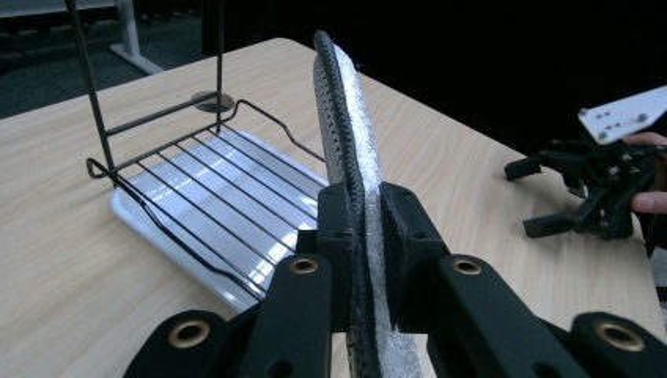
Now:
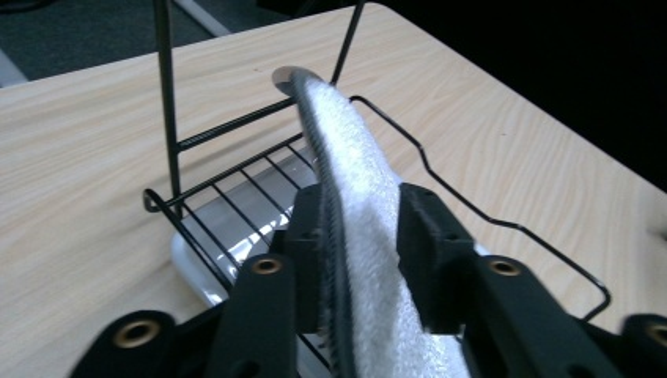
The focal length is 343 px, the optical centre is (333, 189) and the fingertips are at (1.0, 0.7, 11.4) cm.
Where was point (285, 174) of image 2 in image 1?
[191, 153]
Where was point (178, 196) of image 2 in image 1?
[112, 168]
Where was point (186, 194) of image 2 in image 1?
[118, 168]
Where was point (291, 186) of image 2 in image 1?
[199, 164]
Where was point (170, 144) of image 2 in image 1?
[101, 130]
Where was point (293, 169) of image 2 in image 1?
[199, 153]
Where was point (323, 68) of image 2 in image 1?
[233, 89]
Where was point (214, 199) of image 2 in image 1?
[141, 172]
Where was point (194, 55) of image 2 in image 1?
[130, 90]
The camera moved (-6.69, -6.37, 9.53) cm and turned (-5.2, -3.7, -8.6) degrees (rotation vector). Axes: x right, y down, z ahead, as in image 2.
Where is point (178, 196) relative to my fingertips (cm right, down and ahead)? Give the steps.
Same point in image 1: (112, 168)
Lens distortion: small
Corrected for the turn = (112, 168) rotated by (5.2, 3.7, 8.6) degrees = (147, 107)
Shift in y = 107 − 196 = -89 px
Pixels from centre = 107 − 189 = -82 px
Depth = (focal length × move down − pixels from centre × move ahead) ÷ shift = (343 × (-6.37) − (-82) × 9.53) ÷ (-89) = (-2184.91 − (-781.46)) ÷ (-89) = -1403.45 ÷ (-89) = 15.8 cm
Right of the camera = (x − centre x) × depth ÷ focal length = (178 − 333) × 15.8 ÷ 343 = -7.1 cm
Down from the camera = (y − centre y) × depth ÷ focal length = (196 − 189) × 15.8 ÷ 343 = 0.3 cm
Offset = (right, down, depth) − fingertips = (-7.1, 0.3, 15.8) − (1.0, 0.7, 11.4) = (-8.1, -0.4, 4.4) cm
Would the fingertips close on that exact spot? no
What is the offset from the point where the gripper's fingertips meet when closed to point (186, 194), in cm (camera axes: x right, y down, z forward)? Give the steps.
Same point in image 1: (118, 168)
Lens distortion: small
Corrected for the turn = (118, 168) rotated by (5.2, 3.7, 8.6) degrees = (153, 108)
Shift in y = 108 − 194 = -86 px
Pixels from centre = 108 − 189 = -81 px
Depth = (focal length × move down − pixels from centre × move ahead) ÷ shift = (343 × (-6.37) − (-81) × 9.53) ÷ (-86) = (-2184.91 − (-771.93)) ÷ (-86) = -1412.98 ÷ (-86) = 16.4 cm
Right of the camera = (x − centre x) × depth ÷ focal length = (186 − 333) × 16.4 ÷ 343 = -7.0 cm
Down from the camera = (y − centre y) × depth ÷ focal length = (194 − 189) × 16.4 ÷ 343 = 0.2 cm
Offset = (right, down, depth) − fingertips = (-7.0, 0.2, 16.4) − (1.0, 0.7, 11.4) = (-8.0, -0.5, 5.0) cm
Would the fingertips close on that exact spot? no
